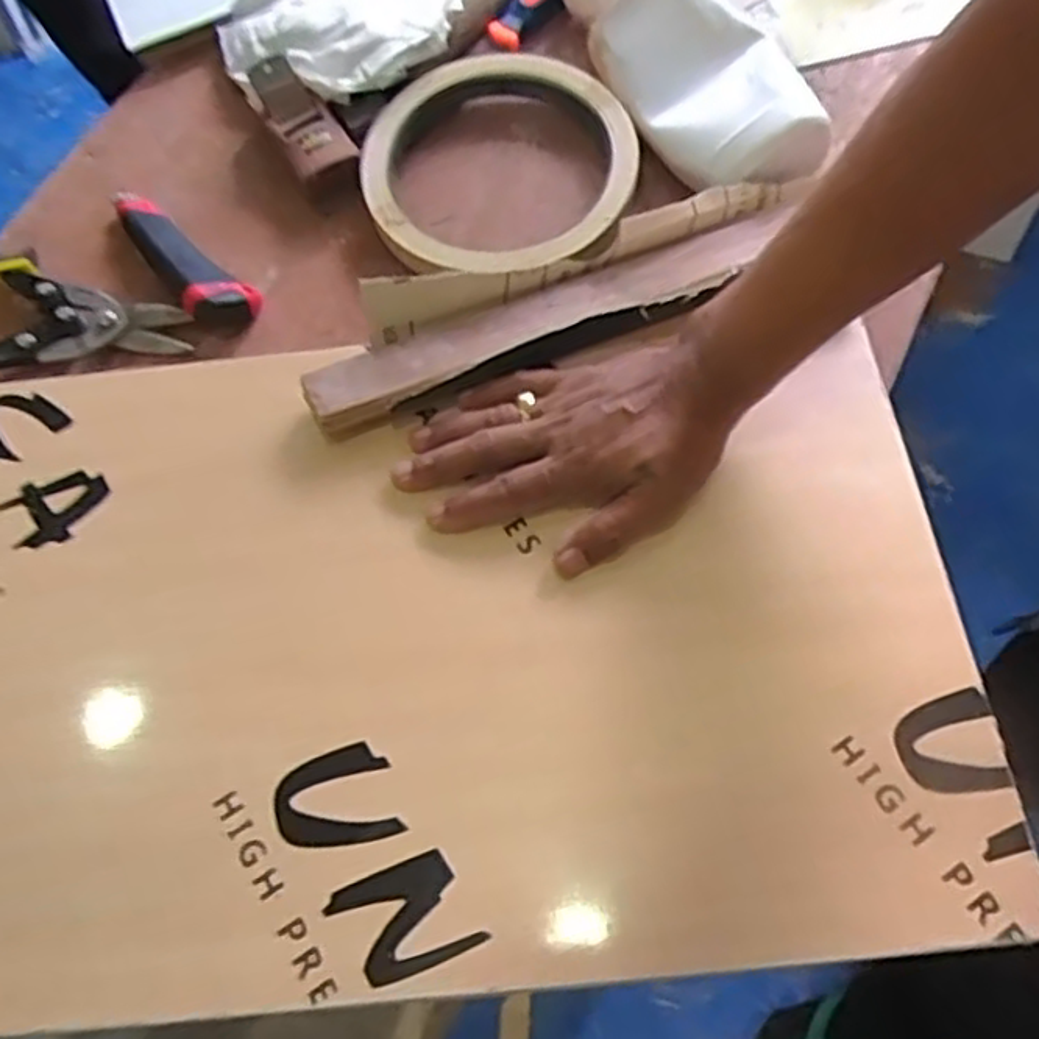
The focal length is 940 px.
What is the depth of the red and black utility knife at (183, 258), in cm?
64.8
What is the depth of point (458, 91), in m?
0.634
